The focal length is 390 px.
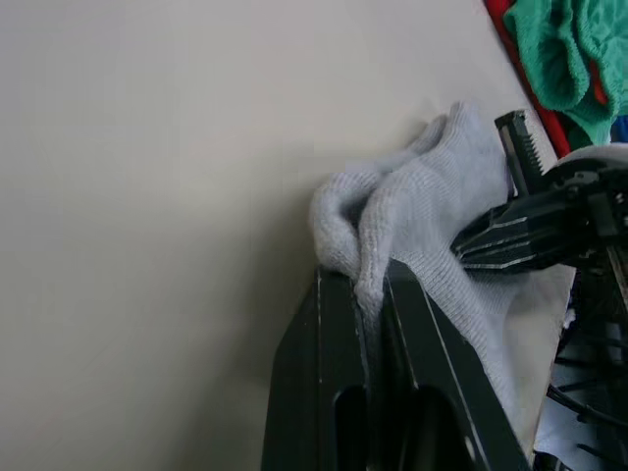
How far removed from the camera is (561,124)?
332 mm

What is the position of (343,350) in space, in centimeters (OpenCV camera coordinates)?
(0.5, 1.9, 6.2)

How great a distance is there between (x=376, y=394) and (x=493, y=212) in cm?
9.9

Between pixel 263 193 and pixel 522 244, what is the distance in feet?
0.314

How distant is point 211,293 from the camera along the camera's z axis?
0.086m

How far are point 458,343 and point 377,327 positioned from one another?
0.014m

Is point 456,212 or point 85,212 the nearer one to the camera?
point 85,212

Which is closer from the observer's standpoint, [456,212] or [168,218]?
[168,218]

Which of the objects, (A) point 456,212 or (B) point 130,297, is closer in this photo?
(B) point 130,297

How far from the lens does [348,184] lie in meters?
0.091

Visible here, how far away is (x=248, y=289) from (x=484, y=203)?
3.83 inches

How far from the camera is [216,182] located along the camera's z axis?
0.306 feet

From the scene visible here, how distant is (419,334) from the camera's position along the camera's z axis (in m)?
0.064

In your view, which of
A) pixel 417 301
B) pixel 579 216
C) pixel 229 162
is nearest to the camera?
pixel 417 301

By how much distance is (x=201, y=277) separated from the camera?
0.281 ft

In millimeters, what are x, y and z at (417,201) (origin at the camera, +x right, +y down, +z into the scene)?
(26, -8, 96)

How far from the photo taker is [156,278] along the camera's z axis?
0.080m

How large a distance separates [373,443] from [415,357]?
0.019m

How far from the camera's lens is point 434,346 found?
6.3 cm

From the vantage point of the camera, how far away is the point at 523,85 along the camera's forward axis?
283mm

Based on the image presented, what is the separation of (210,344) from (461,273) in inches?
2.97

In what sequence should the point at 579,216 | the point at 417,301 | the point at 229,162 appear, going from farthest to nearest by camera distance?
the point at 579,216, the point at 229,162, the point at 417,301

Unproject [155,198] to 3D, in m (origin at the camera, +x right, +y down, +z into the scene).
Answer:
(-0.035, -0.008, 0.084)
